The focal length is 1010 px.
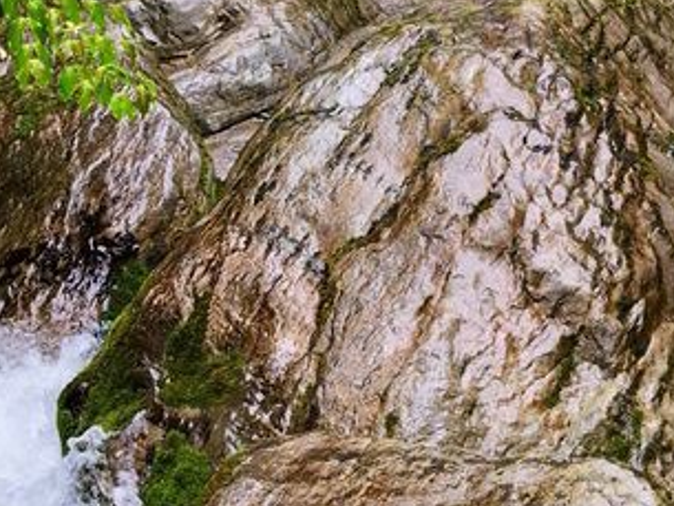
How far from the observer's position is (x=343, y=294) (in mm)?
4823

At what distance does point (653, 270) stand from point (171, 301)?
7.80 ft

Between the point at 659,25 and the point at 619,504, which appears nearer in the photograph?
the point at 619,504

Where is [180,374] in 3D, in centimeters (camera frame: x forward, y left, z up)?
(496, 76, -58)

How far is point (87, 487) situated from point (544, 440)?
2286 mm

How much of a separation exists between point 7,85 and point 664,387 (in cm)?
451

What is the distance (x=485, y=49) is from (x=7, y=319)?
130 inches

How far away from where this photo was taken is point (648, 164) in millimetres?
5223

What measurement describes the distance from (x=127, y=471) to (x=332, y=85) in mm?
2312

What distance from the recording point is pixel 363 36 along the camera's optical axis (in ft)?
19.3

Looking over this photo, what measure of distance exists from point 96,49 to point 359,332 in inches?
75.8

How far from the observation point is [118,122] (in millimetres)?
6361

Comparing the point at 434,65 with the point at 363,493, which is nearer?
the point at 363,493

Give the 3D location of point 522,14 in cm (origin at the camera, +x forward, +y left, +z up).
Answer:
(551, -102, 132)

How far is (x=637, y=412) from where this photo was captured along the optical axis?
461 centimetres

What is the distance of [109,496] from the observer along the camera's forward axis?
5.04m

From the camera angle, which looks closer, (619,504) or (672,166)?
(619,504)

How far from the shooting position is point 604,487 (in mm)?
3174

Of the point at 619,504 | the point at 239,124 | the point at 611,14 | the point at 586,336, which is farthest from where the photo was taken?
the point at 239,124

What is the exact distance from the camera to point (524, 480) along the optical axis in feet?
10.8

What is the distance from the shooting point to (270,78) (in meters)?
7.67

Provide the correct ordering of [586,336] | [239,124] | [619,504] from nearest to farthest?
1. [619,504]
2. [586,336]
3. [239,124]

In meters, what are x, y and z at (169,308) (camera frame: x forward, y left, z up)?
(5.15, 0.85, -0.27)
